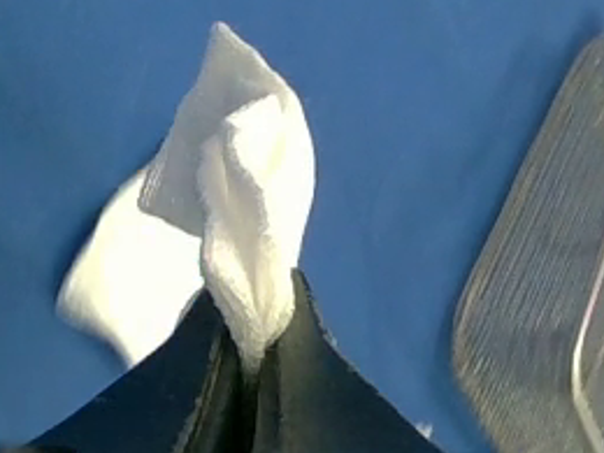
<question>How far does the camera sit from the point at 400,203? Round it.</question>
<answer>39cm</answer>
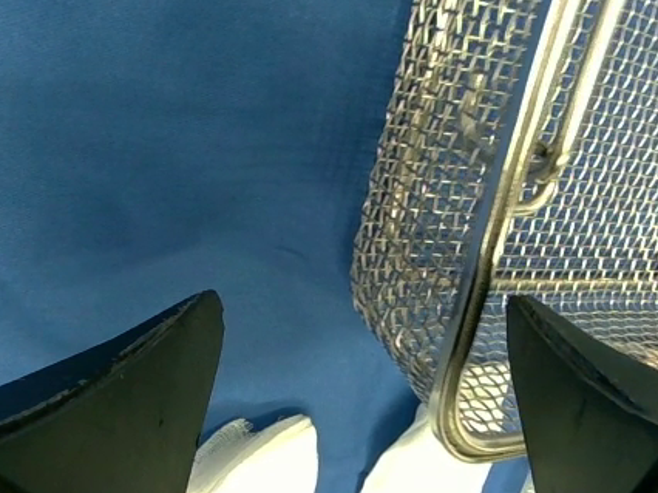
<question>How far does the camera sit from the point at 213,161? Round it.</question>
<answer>16cm</answer>
